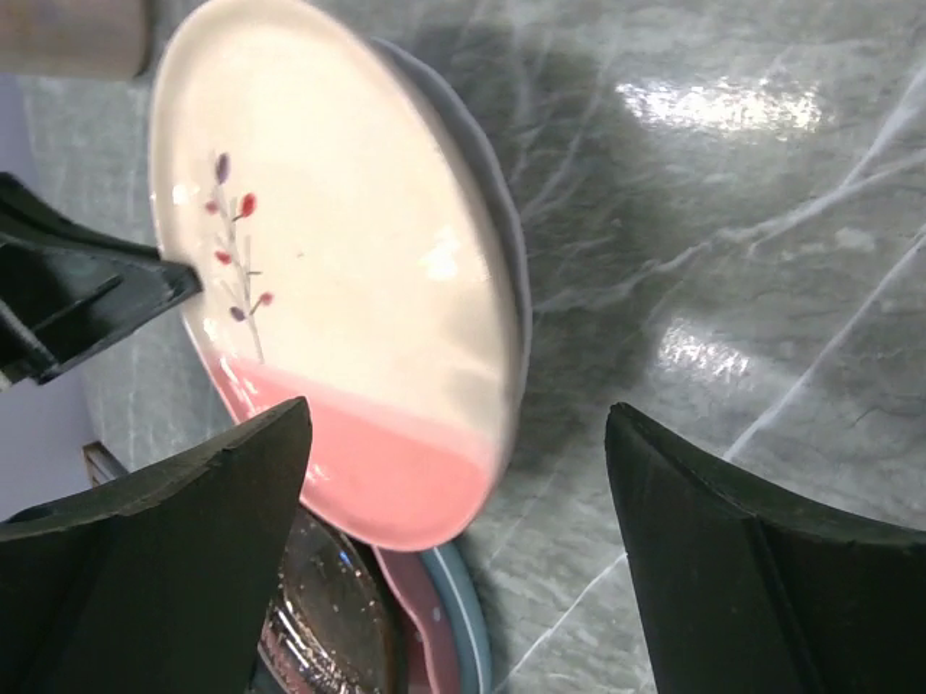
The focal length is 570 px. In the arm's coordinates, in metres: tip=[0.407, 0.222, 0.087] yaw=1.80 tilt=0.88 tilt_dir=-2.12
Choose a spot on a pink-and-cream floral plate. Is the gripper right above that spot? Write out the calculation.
Pink-and-cream floral plate: pixel (316, 194)
Where the gripper would land: (521, 383)
Offset right in the image ≈ -0.084 m
Offset up in the image ≈ 0.053 m
Image right, in the arm's axes = (cos(yaw), sin(yaw)) = (cos(1.80), sin(1.80)) = (-0.227, 0.974)
Image up, in the arm's axes = (-sin(yaw), cos(yaw)) = (-0.974, -0.227)
Move = offset right × image right + offset up × image up = -0.084 × (-0.227, 0.974) + 0.053 × (-0.974, -0.227) = (-0.033, -0.094) m
New position = tip + move = (0.407, 0.222) + (-0.033, -0.094) = (0.374, 0.128) m
Distance to move = √((-0.033)² + (-0.094)²) = 0.100 m
Lined up (within 0.02 m)? 0.100 ≥ 0.02, so no
